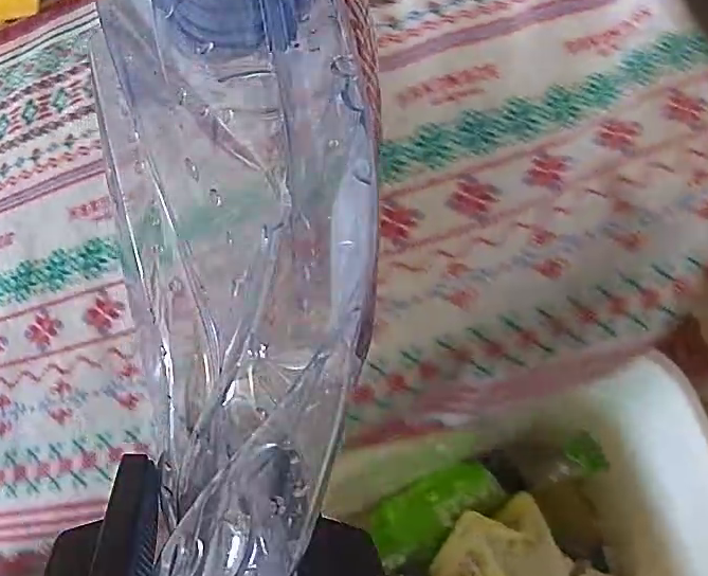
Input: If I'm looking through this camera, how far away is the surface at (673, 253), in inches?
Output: About 7.6 in from the camera.
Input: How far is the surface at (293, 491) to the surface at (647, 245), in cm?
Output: About 15.0 cm, straight-line.
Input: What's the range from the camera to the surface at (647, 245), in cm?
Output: About 19.5 cm.
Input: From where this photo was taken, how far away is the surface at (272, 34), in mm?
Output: It's about 115 mm away.
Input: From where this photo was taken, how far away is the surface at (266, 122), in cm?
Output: The camera is 11.3 cm from the surface at (266, 122).
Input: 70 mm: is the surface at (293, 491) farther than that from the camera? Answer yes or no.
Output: Yes.
